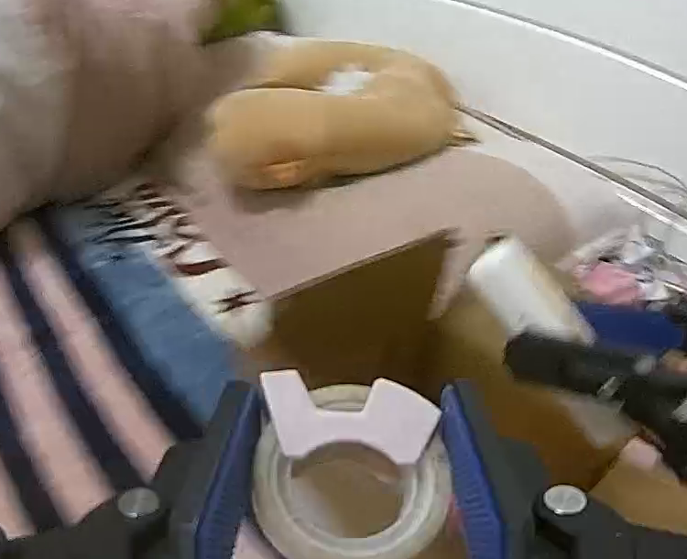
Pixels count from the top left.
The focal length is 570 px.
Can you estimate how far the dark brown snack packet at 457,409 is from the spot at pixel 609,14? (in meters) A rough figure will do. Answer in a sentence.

I don't see a dark brown snack packet.

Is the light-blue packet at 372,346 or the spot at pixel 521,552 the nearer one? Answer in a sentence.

I don't see a light-blue packet.

